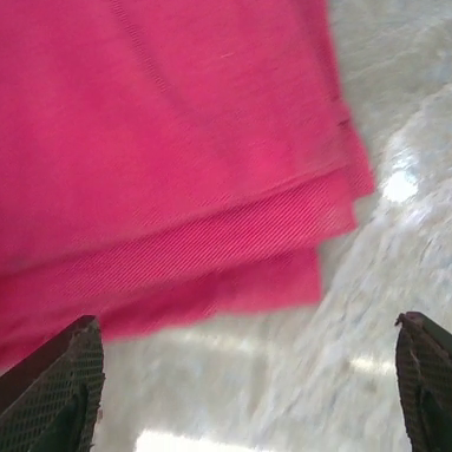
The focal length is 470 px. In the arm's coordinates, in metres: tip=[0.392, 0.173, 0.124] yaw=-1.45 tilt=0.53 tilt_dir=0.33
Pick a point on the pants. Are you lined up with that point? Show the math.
Pants: pixel (118, 86)
Spot straight below the gripper: (277, 265)
Offset right in the image ≈ -0.070 m
Offset up in the image ≈ 0.080 m
Image right, in the arm's axes = (cos(yaw), sin(yaw)) = (cos(-1.45), sin(-1.45)) = (0.121, -0.993)
Image up, in the arm's axes = (-sin(yaw), cos(yaw)) = (0.993, 0.121)
Move = offset right × image right + offset up × image up = -0.070 × (0.121, -0.993) + 0.080 × (0.993, 0.121) = (0.071, 0.079) m
New position = tip + move = (0.392, 0.173) + (0.071, 0.079) = (0.463, 0.252) m
Length of the move = √(0.071² + 0.079²) = 0.106 m
Lined up (within 0.02 m)? 0.106 ≥ 0.02, so no
